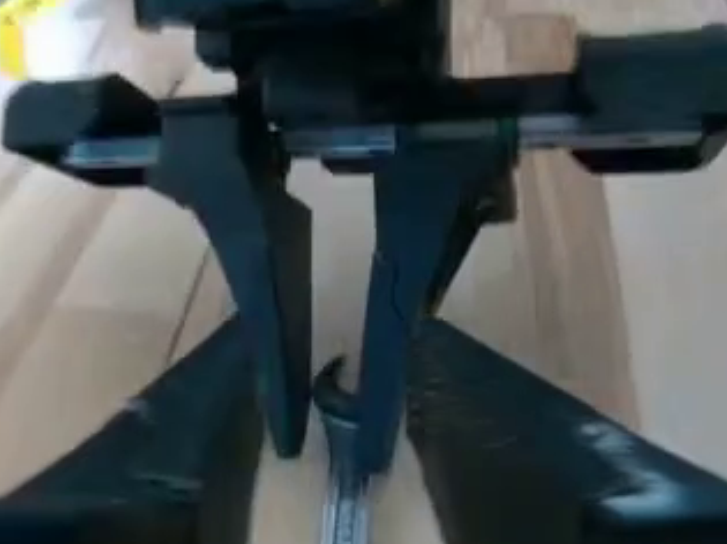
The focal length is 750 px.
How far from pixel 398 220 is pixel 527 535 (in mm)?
103

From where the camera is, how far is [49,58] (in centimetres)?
35.6

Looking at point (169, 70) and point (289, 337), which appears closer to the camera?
point (289, 337)

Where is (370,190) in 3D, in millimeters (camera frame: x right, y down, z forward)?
(2, -31, 279)

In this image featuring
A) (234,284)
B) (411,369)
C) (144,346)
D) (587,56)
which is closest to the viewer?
(411,369)

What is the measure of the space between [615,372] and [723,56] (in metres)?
0.097

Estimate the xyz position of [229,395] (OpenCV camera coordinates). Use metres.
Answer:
(-0.014, 0.013, 0.078)

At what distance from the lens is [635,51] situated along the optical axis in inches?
6.11

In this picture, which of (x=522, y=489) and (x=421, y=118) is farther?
(x=421, y=118)

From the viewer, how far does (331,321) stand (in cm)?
23.4

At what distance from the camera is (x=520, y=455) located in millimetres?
71

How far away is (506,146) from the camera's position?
0.162 metres

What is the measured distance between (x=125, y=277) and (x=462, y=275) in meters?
0.112

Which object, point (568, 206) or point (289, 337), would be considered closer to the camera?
point (289, 337)

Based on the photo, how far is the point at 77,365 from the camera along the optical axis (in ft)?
0.724

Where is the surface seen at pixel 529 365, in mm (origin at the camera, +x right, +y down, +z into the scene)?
(46, 26, 222)

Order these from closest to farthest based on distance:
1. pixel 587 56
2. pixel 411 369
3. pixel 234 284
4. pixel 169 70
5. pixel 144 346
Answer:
pixel 411 369
pixel 587 56
pixel 234 284
pixel 144 346
pixel 169 70

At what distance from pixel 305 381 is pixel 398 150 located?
0.209 feet

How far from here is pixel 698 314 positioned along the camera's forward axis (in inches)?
9.27

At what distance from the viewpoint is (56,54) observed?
360mm

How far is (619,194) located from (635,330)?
6.3cm

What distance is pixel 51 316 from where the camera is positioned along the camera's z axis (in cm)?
23.4

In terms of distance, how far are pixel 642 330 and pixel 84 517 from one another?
0.216 meters
